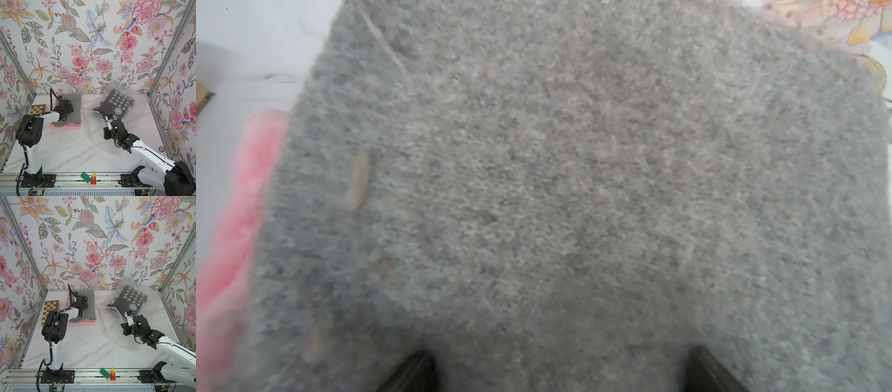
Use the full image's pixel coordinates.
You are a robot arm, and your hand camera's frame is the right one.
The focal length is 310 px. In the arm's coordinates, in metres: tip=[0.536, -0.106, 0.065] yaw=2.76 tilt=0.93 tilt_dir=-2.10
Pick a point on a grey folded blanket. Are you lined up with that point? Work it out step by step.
Grey folded blanket: pixel (579, 163)
Going straight down, the gripper lands at: (563, 367)
Offset right in the picture ≈ 0.003 m
Offset up in the picture ≈ 0.059 m
Picture right, in the arm's axes = (cos(yaw), sin(yaw)) = (cos(2.76), sin(2.76)) = (-0.928, 0.372)
Picture up, in the arm's axes = (-sin(yaw), cos(yaw)) = (-0.372, -0.928)
Move = offset right × picture right + offset up × picture up = 0.003 × (-0.928, 0.372) + 0.059 × (-0.372, -0.928) = (-0.025, -0.054) m
New position = tip + move = (0.536, -0.106) + (-0.025, -0.054) = (0.511, -0.160) m
Distance to move = √((-0.025)² + (-0.054)²) = 0.060 m
Lined up (within 0.02 m)? 0.060 ≥ 0.02, so no
